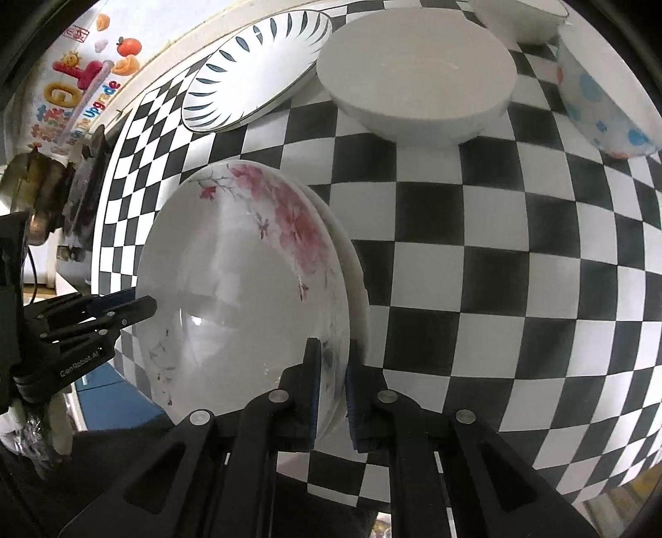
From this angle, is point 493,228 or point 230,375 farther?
point 230,375

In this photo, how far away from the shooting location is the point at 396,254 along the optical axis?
0.157 metres

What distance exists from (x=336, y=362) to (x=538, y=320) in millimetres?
133

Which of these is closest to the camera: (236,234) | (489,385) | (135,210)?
(489,385)

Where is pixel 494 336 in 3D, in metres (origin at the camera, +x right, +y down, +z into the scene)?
(0.103, 0.036, 0.133)

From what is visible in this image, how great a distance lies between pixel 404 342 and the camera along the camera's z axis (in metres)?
0.154

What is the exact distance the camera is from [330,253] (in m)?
0.113

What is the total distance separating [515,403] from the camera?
124 millimetres

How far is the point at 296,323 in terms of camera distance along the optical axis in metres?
0.165

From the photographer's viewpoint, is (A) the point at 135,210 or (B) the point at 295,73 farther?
(A) the point at 135,210

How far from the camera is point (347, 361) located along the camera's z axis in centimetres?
10.1

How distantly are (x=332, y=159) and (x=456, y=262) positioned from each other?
0.112 metres

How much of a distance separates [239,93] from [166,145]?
0.129 meters

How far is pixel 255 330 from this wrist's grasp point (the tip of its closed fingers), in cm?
7.5

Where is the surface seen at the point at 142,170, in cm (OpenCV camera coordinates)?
(-26.8, -15.8, 27.7)

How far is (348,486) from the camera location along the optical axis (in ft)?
0.529

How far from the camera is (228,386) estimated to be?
18.4cm

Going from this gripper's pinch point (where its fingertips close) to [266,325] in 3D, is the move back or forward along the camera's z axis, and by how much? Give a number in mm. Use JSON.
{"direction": "forward", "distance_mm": 48}

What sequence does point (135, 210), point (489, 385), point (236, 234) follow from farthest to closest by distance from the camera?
point (135, 210), point (236, 234), point (489, 385)

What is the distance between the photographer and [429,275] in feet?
0.489

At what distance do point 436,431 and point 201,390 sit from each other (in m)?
0.192

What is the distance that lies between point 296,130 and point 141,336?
0.228 metres

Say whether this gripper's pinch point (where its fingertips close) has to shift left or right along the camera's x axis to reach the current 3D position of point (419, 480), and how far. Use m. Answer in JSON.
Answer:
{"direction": "right", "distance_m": 0.020}

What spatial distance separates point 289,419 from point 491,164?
0.182m

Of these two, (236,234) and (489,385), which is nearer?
(489,385)

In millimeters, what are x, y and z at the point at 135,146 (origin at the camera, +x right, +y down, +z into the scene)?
(-328, -226, 300)

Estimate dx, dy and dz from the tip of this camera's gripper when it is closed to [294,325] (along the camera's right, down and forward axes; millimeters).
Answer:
(-23, -7, 36)
